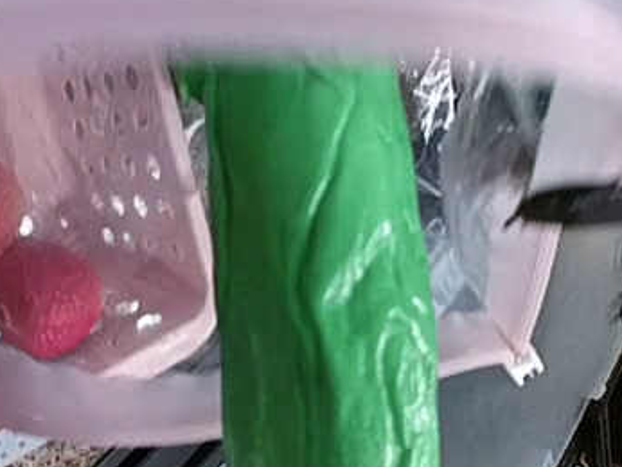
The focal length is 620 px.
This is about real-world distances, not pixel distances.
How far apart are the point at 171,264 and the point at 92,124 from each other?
0.059 meters

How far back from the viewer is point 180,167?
0.608 ft

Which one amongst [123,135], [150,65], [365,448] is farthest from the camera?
[123,135]

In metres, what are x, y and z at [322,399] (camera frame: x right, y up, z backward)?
(0.001, -0.019, -0.070)

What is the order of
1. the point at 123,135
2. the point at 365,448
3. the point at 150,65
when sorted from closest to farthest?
the point at 365,448, the point at 150,65, the point at 123,135

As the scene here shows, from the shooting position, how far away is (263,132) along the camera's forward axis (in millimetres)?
72

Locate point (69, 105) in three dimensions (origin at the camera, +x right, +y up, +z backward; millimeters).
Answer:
(-91, 48, -217)

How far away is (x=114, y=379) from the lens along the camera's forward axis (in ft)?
0.581

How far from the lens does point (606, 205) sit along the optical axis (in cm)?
7.3

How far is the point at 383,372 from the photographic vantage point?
71mm

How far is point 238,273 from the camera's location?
0.075 metres

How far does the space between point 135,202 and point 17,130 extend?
0.062 meters

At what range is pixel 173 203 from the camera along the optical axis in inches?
7.63

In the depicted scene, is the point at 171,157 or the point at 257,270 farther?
the point at 171,157

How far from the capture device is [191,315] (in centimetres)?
19.6

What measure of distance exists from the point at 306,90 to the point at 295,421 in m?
0.039

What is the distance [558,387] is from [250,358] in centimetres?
65.8

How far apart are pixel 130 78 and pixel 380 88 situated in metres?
0.136

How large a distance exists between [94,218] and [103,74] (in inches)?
2.55

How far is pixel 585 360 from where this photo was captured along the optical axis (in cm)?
70.5

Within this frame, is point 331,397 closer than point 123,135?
Yes

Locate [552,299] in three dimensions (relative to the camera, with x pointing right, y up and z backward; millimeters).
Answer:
(248, -68, -600)
